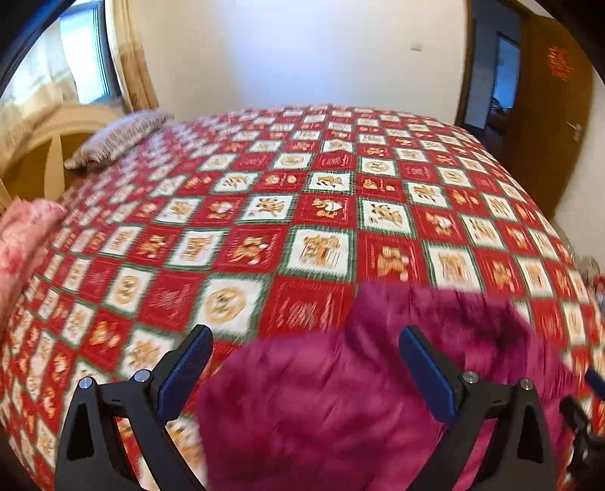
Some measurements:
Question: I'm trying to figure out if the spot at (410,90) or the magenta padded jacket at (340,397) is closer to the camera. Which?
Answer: the magenta padded jacket at (340,397)

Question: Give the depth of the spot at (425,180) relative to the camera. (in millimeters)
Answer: 435 millimeters

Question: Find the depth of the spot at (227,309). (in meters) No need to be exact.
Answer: 0.26 meters

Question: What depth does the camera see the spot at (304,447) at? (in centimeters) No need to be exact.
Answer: 14 centimeters

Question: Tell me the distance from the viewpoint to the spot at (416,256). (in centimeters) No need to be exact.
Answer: 30 centimeters

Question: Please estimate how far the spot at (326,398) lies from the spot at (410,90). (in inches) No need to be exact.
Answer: 81 inches

